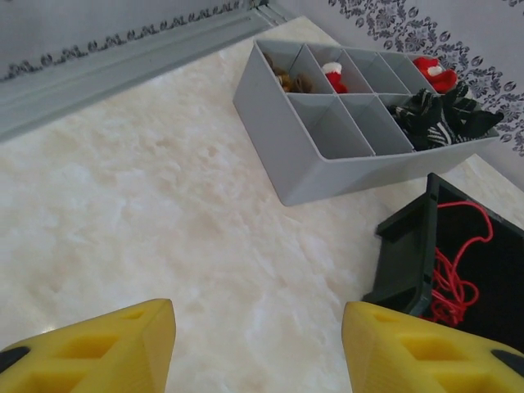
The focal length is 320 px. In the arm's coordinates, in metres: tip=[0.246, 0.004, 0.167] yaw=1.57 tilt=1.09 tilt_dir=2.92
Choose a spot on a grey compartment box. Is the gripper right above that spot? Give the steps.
Grey compartment box: at (326, 143)
Spot straight below the gripper: (165, 370)
Error right in the picture ≈ 0.125 m
Error up in the picture ≈ 0.215 m
Picture right, in the arm's axes = (cos(yaw), sin(yaw)) = (cos(1.57), sin(1.57)) = (0.001, 1.000)
Picture up, in the arm's axes = (-sin(yaw), cos(yaw)) = (-1.000, 0.001)
Move = error right × picture right + error up × picture up = 0.125 × (0.001, 1.000) + 0.215 × (-1.000, 0.001) = (-0.215, 0.125) m
New position = tip + move = (0.246, 0.004) + (-0.215, 0.125) = (0.031, 0.129) m
Distance to move = √((-0.215)² + 0.125²) = 0.249 m
Lined up (within 0.02 m)? 0.249 ≥ 0.02, so no
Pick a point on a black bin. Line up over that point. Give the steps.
Black bin: at (421, 227)
Spot straight below the gripper: (165, 370)
Error right in the picture ≈ 0.194 m
Error up in the picture ≈ 0.117 m
Picture right, in the arm's axes = (cos(yaw), sin(yaw)) = (cos(1.57), sin(1.57)) = (0.001, 1.000)
Picture up, in the arm's axes = (-sin(yaw), cos(yaw)) = (-1.000, 0.001)
Move = error right × picture right + error up × picture up = 0.194 × (0.001, 1.000) + 0.117 × (-1.000, 0.001) = (-0.117, 0.194) m
New position = tip + move = (0.246, 0.004) + (-0.117, 0.194) = (0.129, 0.198) m
Distance to move = √((-0.117)² + 0.194²) = 0.227 m
Lined up before moving (within 0.02 m)? 0.227 ≥ 0.02, so no
